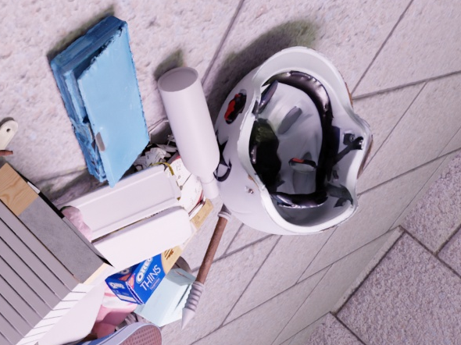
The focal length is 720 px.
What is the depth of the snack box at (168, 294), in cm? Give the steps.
Opposite edges: (192, 274), (150, 322)
Physical size ≈ 10.6 cm
Apparent size = √((192 − 150)² + (322 − 274)²) = 64 px
Distance from the camera = focal length × physical size / apparent size = 720 × 10.6 / 64 = 119.2 cm
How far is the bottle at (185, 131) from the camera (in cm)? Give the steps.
Opposite edges: (173, 68), (216, 198)
Physical size ≈ 17.9 cm
Apparent size = √((216 − 173)² + (198 − 68)²) = 137 px
Distance from the camera = focal length × physical size / apparent size = 720 × 17.9 / 137 = 94.1 cm
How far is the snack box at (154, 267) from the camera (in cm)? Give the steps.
Opposite edges: (101, 248), (211, 206)
Physical size ≈ 17.8 cm
Apparent size = √((211 − 101)² + (248 − 206)²) = 118 px
Distance from the camera = focal length × physical size / apparent size = 720 × 17.8 / 118 = 108.6 cm
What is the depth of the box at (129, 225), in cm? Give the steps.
Opposite edges: (82, 234), (185, 190)
Physical size ≈ 14.7 cm
Apparent size = √((185 − 82)² + (234 − 190)²) = 112 px
Distance from the camera = focal length × physical size / apparent size = 720 × 14.7 / 112 = 94.5 cm
